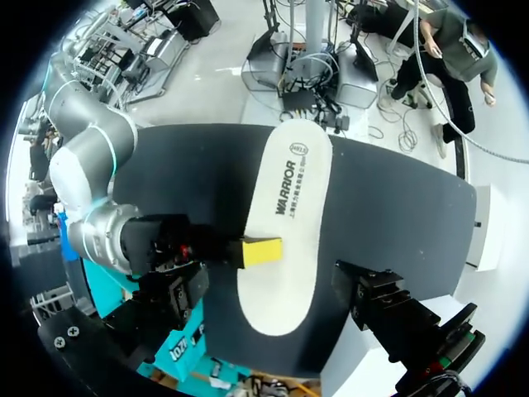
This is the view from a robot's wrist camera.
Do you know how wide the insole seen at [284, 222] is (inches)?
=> 2.7in wide.
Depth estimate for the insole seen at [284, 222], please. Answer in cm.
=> The insole seen at [284, 222] sits about 16.4cm away.
